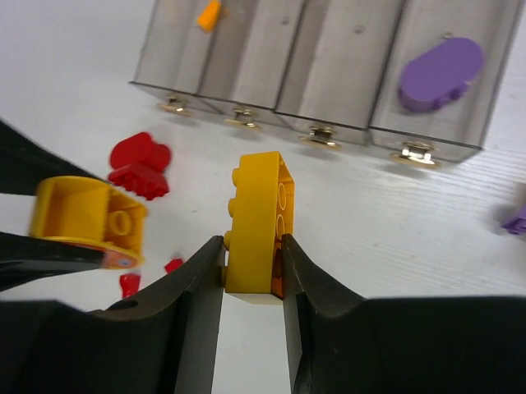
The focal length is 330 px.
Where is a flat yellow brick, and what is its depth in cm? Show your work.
Location: (256, 215)
Endpoints: (253, 293), (267, 151)
Apparent span = √((267 − 253)² + (293 − 151)²) = 143 px
Actual span ≈ 6.3 cm
Distance from the camera = focal length × actual span / apparent span = 330 × 6.3 / 143 = 14.5 cm
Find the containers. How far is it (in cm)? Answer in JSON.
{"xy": [329, 57], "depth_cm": 32.5}
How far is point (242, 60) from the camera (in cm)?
35.7
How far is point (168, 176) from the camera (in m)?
0.383
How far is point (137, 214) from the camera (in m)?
0.180
